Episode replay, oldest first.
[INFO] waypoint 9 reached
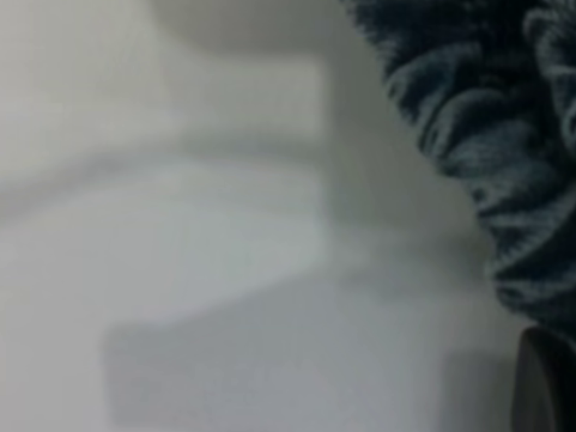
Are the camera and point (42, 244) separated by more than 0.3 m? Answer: Nope.
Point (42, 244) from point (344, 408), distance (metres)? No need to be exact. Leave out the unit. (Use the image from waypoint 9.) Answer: 0.06
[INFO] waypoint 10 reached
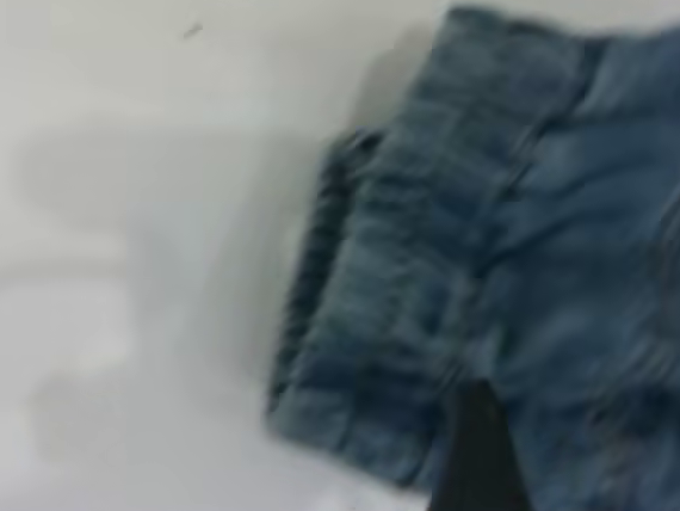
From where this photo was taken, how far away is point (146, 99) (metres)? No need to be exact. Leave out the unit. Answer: 0.22
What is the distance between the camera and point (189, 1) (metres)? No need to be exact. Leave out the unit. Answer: 0.22
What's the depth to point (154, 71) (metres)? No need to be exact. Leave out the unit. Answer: 0.22
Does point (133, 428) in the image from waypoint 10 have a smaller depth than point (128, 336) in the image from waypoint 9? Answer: Nope.
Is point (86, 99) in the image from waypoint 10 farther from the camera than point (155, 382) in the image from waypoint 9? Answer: Yep.
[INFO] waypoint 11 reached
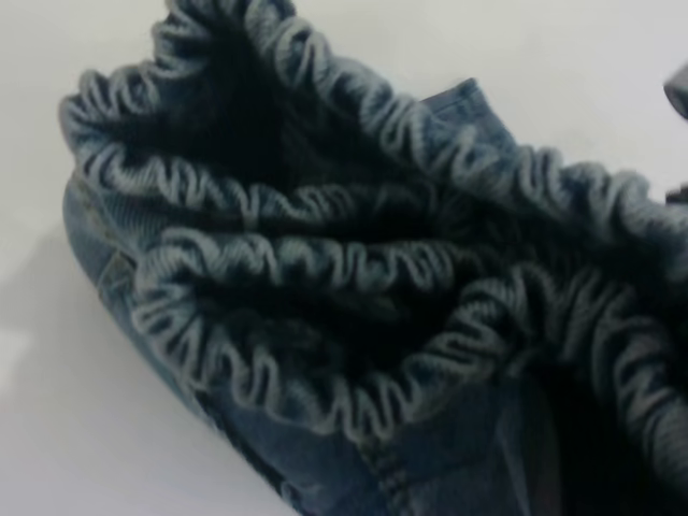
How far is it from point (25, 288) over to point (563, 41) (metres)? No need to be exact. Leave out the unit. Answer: 0.39
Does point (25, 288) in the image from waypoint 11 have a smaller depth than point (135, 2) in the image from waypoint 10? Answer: Nope.
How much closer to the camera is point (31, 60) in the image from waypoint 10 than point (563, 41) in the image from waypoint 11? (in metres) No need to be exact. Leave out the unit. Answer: 0.27
